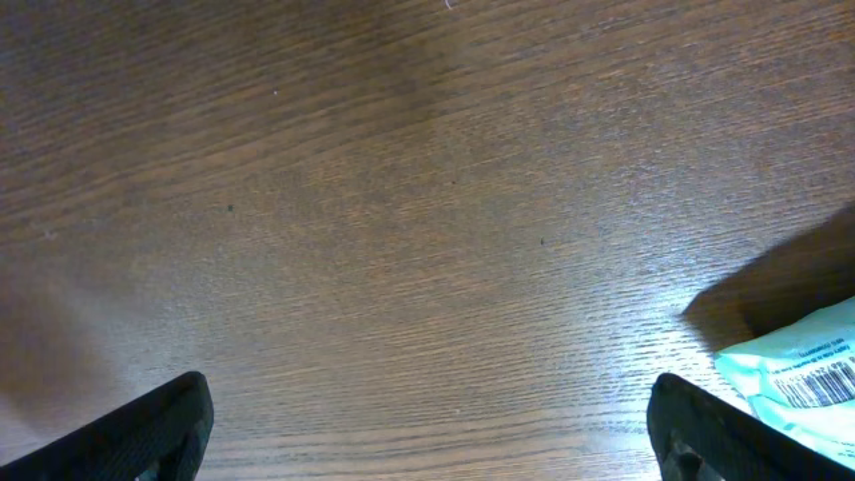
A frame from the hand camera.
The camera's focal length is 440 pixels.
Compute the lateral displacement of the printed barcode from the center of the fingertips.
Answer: Roughly 140 millimetres right.
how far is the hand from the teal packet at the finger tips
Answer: About 149 millimetres straight-line.
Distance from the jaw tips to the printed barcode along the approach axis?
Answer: The printed barcode is 46 millimetres ahead.
